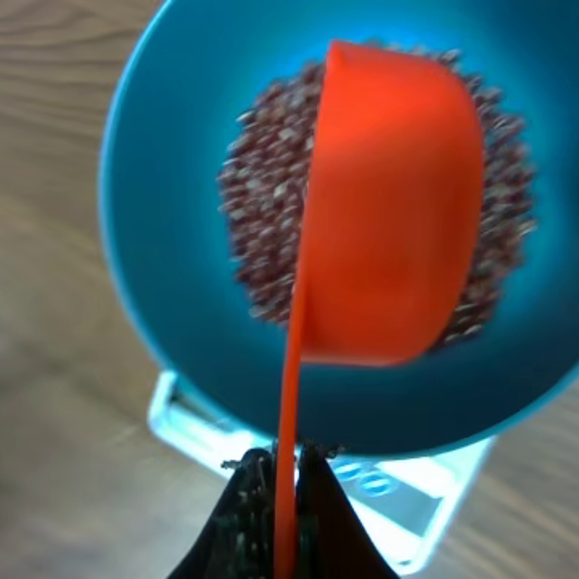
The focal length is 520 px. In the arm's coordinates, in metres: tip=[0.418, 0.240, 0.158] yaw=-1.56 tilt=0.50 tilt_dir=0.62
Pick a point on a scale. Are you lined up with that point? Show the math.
Scale: at (406, 492)
Going straight down, the gripper lands at: (380, 376)
Error right in the picture ≈ 0.006 m
Error up in the picture ≈ -0.059 m
Picture right, in the arm's axes = (cos(yaw), sin(yaw)) = (cos(-1.56), sin(-1.56)) = (0.011, -1.000)
Picture up, in the arm's axes = (-sin(yaw), cos(yaw)) = (1.000, 0.011)
Move = error right × picture right + error up × picture up = 0.006 × (0.011, -1.000) + (-0.059) × (1.000, 0.011) = (-0.059, -0.007) m
New position = tip + move = (0.418, 0.240) + (-0.059, -0.007) = (0.359, 0.233) m
Length of the move = √((-0.059)² + (-0.007)²) = 0.059 m
Lined up (within 0.02 m)? 0.059 ≥ 0.02, so no
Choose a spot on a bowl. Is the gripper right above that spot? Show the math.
Bowl: at (563, 53)
Going straight down, the gripper lands at: (380, 376)
Error right in the picture ≈ 0.056 m
Error up in the picture ≈ 0.102 m
Picture right, in the arm's axes = (cos(yaw), sin(yaw)) = (cos(-1.56), sin(-1.56)) = (0.011, -1.000)
Picture up, in the arm's axes = (-sin(yaw), cos(yaw)) = (1.000, 0.011)
Move = error right × picture right + error up × picture up = 0.056 × (0.011, -1.000) + 0.102 × (1.000, 0.011) = (0.103, -0.055) m
New position = tip + move = (0.418, 0.240) + (0.103, -0.055) = (0.521, 0.185) m
Length of the move = √(0.103² + (-0.055)²) = 0.117 m
Lined up (within 0.02 m)? 0.117 ≥ 0.02, so no
